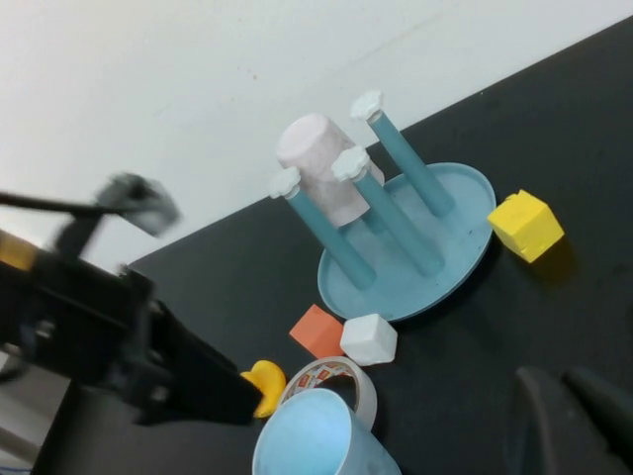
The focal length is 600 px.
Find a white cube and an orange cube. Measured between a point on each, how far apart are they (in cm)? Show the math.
White cube: at (368, 338), depth ≈ 38.7 cm
Orange cube: at (316, 331), depth ≈ 42.7 cm
Difference across the image ≈ 3.3 cm
Depth difference = 42.7 - 38.7 = 4.0 cm
Distance = sqrt(difference across the image^2 + depth difference^2) = sqrt(3.3^2 + 4.0^2) = 5.2 cm
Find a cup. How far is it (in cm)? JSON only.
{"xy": [316, 440], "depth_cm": 33.5}
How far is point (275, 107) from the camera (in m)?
0.59
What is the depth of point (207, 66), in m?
0.58
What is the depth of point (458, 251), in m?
0.41
